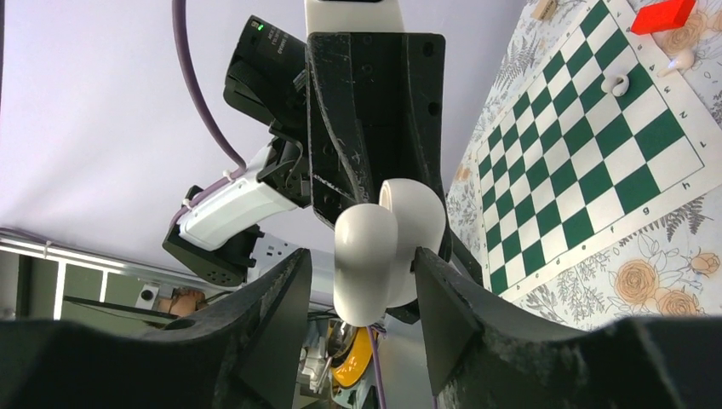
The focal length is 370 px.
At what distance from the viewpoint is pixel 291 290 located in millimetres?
107

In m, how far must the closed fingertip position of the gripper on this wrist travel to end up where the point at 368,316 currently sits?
0.026

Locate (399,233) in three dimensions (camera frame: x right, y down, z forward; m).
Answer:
(0.013, 0.009, 0.140)

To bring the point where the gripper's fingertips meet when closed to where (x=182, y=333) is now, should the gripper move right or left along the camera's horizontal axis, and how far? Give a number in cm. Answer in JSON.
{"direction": "left", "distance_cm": 3.0}

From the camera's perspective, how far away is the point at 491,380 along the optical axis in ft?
0.201

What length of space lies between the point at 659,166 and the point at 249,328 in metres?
0.393

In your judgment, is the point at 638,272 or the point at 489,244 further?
the point at 489,244

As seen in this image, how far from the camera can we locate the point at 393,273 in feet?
0.472

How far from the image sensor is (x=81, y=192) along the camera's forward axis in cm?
79.5

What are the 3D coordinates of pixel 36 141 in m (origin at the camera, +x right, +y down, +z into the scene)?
(-0.676, -0.139, 0.749)

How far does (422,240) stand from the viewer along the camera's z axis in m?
0.143

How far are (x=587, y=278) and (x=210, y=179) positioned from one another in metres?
0.731

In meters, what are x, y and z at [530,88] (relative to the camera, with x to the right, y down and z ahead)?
(0.261, -0.190, 0.578)

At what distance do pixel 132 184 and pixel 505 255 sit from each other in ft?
2.528

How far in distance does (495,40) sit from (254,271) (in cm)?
67.2

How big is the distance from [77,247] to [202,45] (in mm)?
542

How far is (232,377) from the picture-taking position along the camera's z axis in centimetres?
6.3

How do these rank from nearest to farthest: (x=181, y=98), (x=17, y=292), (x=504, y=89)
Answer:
(x=504, y=89), (x=181, y=98), (x=17, y=292)

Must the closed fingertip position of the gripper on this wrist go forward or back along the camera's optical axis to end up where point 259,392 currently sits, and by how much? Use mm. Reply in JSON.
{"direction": "back", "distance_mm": 72}

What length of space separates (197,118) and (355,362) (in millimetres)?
701

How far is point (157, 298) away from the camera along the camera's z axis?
0.854m

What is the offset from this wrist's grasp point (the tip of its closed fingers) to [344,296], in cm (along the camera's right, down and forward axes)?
(-0.7, 1.7, -0.3)

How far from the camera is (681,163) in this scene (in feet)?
1.025

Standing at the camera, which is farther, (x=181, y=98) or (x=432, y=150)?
(x=181, y=98)

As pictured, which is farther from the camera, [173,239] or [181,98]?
[181,98]

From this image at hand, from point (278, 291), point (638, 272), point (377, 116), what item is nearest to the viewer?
point (278, 291)

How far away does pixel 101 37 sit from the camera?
2.280 feet
